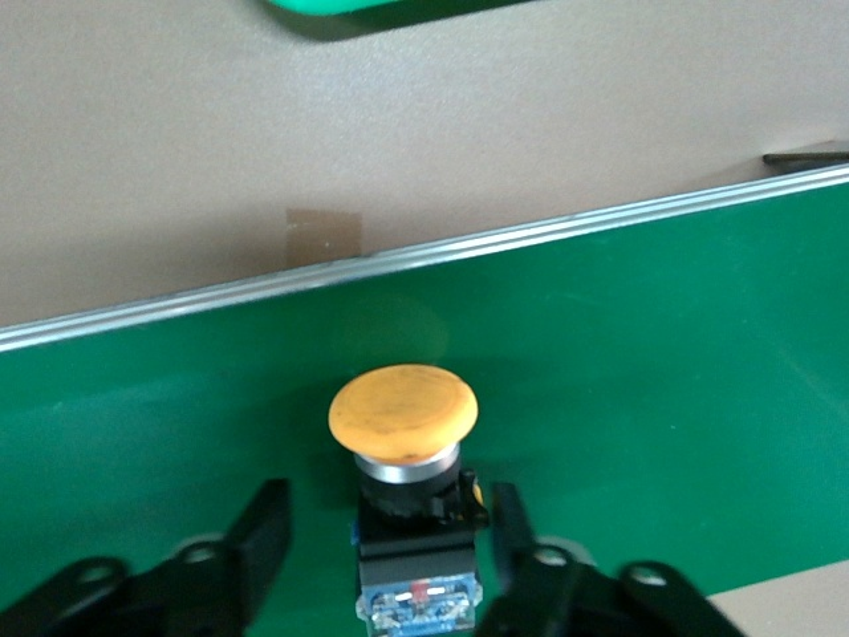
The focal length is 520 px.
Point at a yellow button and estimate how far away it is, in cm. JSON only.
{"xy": [395, 414], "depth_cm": 13.3}
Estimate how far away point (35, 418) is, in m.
0.141
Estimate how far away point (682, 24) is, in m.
0.198
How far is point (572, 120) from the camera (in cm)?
20.4
